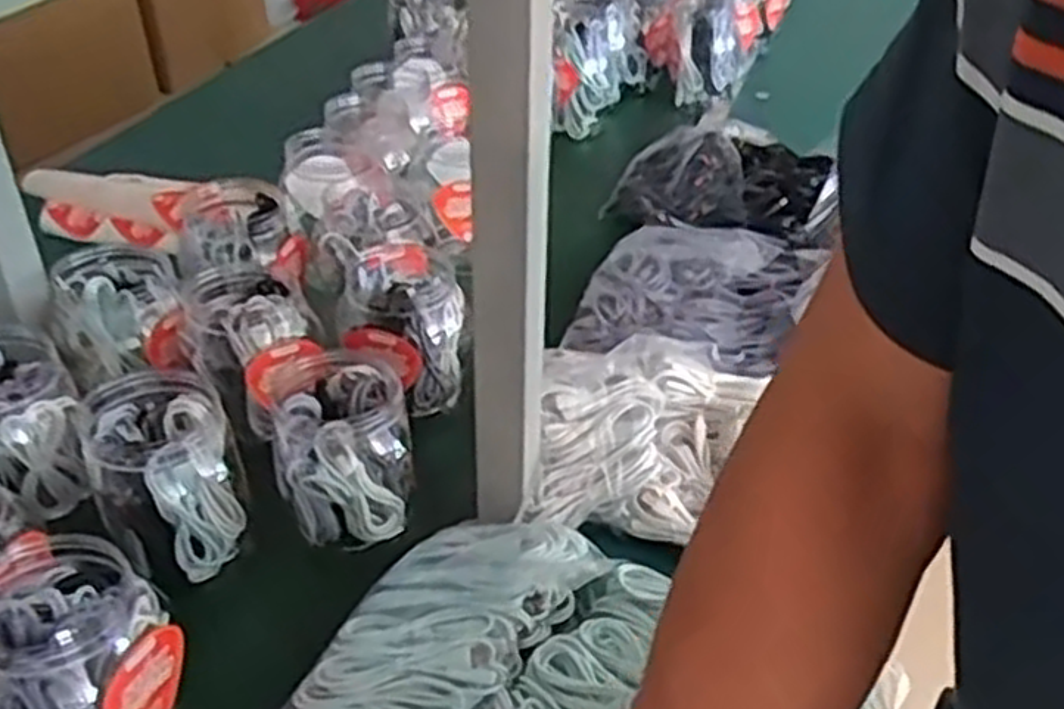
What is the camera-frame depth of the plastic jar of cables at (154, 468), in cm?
75.3
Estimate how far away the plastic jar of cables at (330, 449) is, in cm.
78.5
